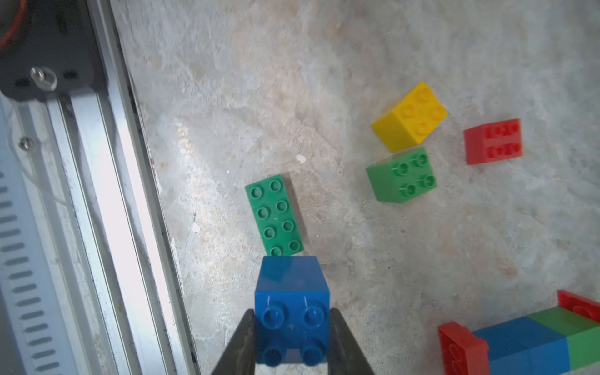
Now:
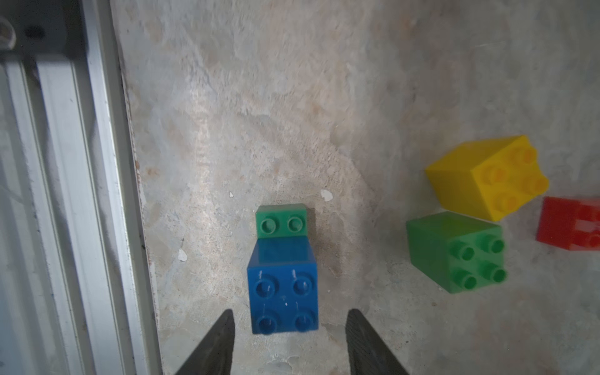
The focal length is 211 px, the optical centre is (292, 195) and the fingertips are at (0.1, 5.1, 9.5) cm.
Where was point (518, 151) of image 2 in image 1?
[420, 91]
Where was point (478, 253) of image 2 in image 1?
[412, 168]
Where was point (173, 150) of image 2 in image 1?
[178, 144]
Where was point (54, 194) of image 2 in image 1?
[88, 196]
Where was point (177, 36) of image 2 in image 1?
[172, 62]
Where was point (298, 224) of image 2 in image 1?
[278, 185]
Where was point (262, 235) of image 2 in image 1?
[253, 201]
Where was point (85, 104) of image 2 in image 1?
[108, 122]
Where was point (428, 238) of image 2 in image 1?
[379, 170]
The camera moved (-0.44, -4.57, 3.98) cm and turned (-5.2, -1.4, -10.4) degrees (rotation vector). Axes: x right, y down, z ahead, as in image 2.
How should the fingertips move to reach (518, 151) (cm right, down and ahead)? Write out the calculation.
In image 1: (420, 91)
Lens distortion: small
With the camera's turn undone = (420, 91) rotated by (5.2, 1.4, 10.4) degrees = (453, 92)
Shift in x = 453 - 518 = -65 px
Pixels from centre = 453 - 292 = 161 px
Depth = (focal length · move right - pixels from centre · move ahead) / shift = (211 · (-0.44) - 161 · 3.98) / (-65) = (-92.84 - 640.78) / (-65) = -733.62 / (-65) = 11.3 cm
Right of the camera ≈ 12.2 cm
Down from the camera ≈ -2.2 cm
From the fingertips = (right, down, depth) - fingertips = (12.2, -2.2, 11.3) - (0.1, 5.1, 9.5) = (12.1, -7.3, 1.8) cm
Would closing now pinch that exact spot? no
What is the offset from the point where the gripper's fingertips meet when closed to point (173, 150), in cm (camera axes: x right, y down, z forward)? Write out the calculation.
In image 1: (178, 144)
Lens distortion: small
With the camera's turn undone = (178, 144) rotated by (5.2, 1.4, 10.4) degrees = (194, 104)
Shift in y = 104 - 150 = -46 px
Pixels from centre = 104 - 195 = -91 px
Depth = (focal length · move down - pixels from centre · move ahead) / shift = (211 · (-4.57) - (-91) · 3.98) / (-46) = (-964.27 - (-362.18)) / (-46) = -602.09 / (-46) = 13.1 cm
Right of the camera ≈ -7.4 cm
Down from the camera ≈ -2.6 cm
From the fingertips = (right, down, depth) - fingertips = (-7.4, -2.6, 13.1) - (0.1, 5.1, 9.5) = (-7.5, -7.7, 3.6) cm
Would closing now pinch that exact spot? no
